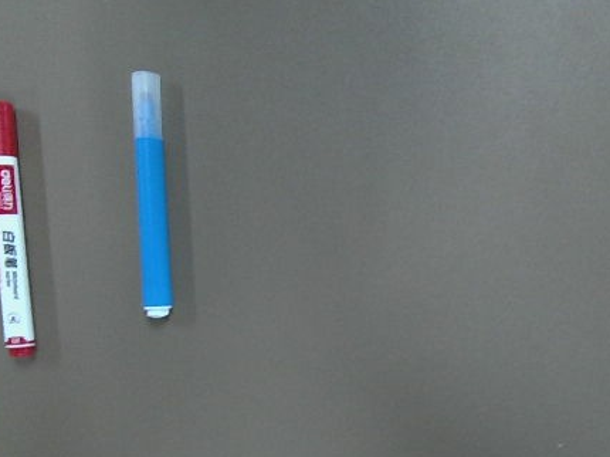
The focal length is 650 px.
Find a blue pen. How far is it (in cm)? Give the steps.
Location: (145, 81)
Edges: (146, 71), (158, 317)
Size in the image = sqrt((158 - 146)^2 + (317 - 71)^2) = 246 px
Physical size ≈ 13.3 cm
Depth = focal length * physical size / size in the image = 650 * 13.3 / 246 = 35.1 cm
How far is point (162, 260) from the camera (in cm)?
35.8
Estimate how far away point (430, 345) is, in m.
0.35
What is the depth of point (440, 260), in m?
0.35
